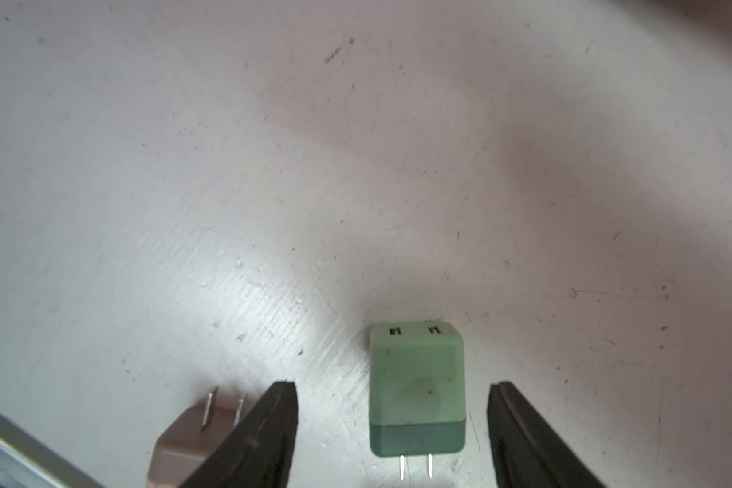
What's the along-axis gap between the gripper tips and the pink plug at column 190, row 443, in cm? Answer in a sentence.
Moving straight along its axis, the tool tip reaches the level of the pink plug at column 190, row 443 after 0.8cm.
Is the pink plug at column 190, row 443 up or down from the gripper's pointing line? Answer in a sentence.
In gripper coordinates, the vertical direction toward the pink plug at column 190, row 443 is down.
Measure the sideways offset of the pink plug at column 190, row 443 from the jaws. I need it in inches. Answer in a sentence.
The left/right gap between the gripper fingers and the pink plug at column 190, row 443 measures 3.3in to the left.
